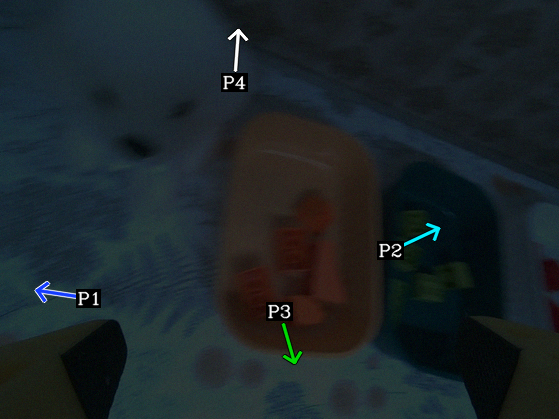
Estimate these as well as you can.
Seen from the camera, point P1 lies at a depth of 0.299 m.
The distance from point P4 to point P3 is 0.434 m.
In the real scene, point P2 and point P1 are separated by 0.477 m, point to point.
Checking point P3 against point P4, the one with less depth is point P3.
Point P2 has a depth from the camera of 0.481 m.
